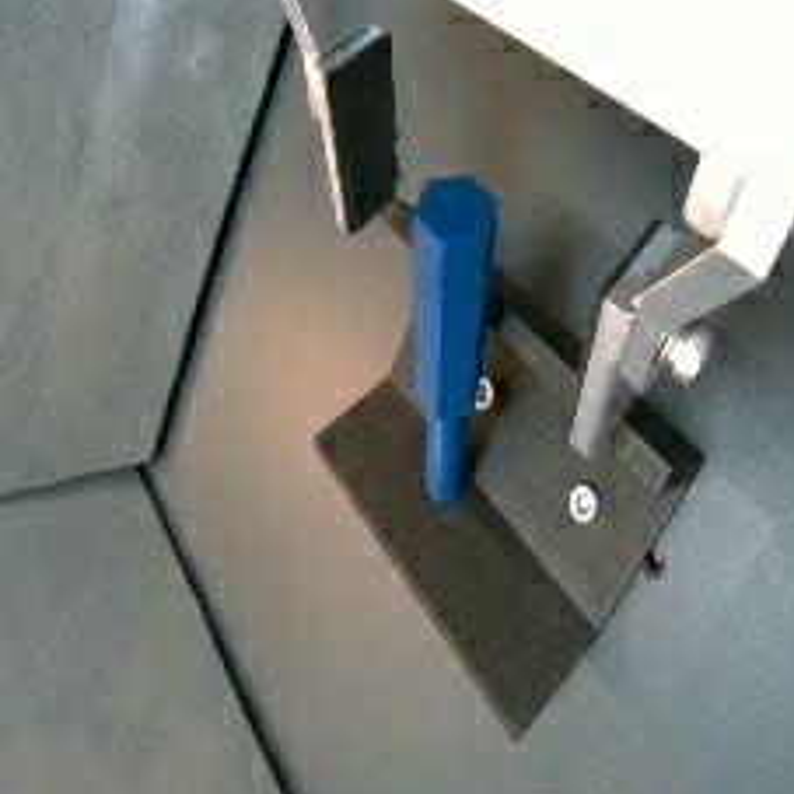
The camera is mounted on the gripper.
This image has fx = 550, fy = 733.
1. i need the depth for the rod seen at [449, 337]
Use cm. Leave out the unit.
15.4
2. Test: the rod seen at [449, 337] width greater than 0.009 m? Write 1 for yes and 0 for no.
1
